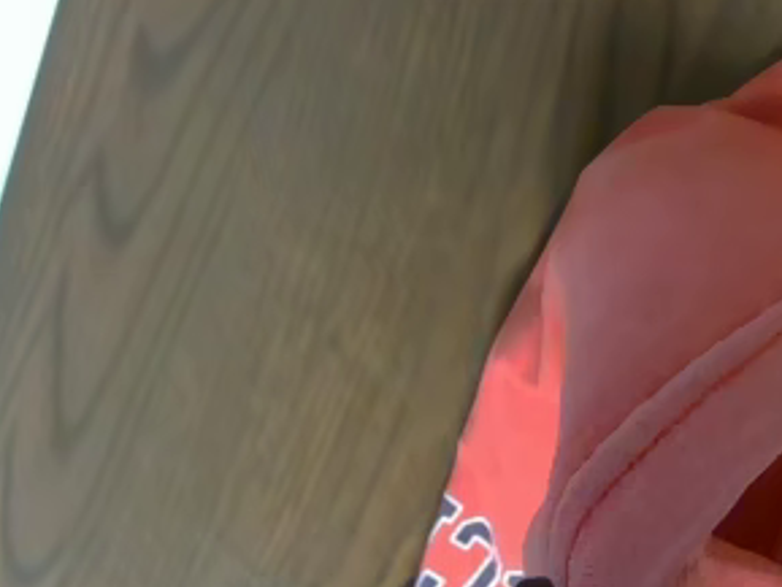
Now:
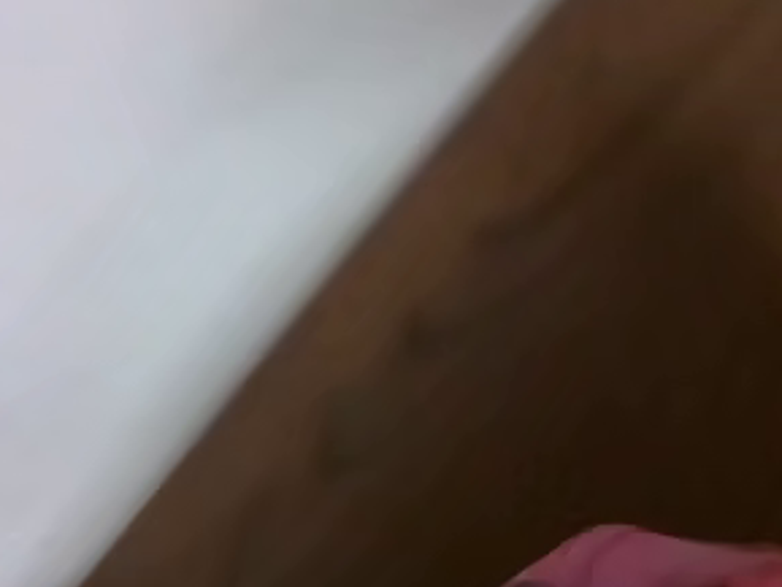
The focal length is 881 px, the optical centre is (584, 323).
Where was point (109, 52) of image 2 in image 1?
out of view
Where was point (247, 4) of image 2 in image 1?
out of view
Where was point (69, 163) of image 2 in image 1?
out of view
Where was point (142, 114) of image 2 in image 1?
out of view
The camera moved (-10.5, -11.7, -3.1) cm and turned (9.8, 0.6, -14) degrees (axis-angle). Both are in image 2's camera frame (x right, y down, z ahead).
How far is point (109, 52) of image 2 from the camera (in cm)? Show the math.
Match in image 1: out of view, so can't triangulate
Estimated depth ≈ 34.2 cm
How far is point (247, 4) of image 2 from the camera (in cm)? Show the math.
Match in image 1: out of view, so can't triangulate
Estimated depth ≈ 37.3 cm
